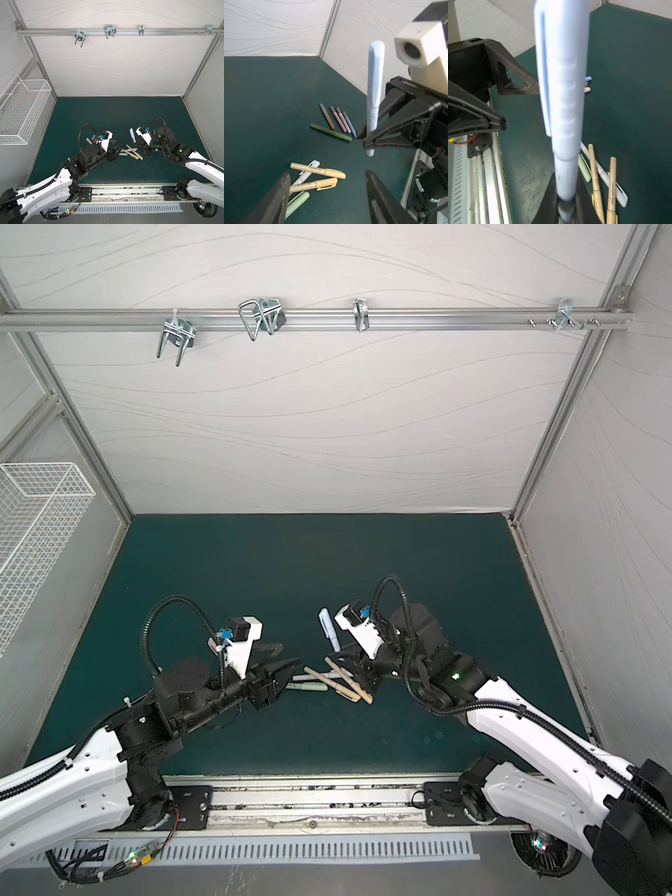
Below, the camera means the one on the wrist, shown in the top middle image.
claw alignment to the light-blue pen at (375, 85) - 1.8 inches right, 2.1 inches up
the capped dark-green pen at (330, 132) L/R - right
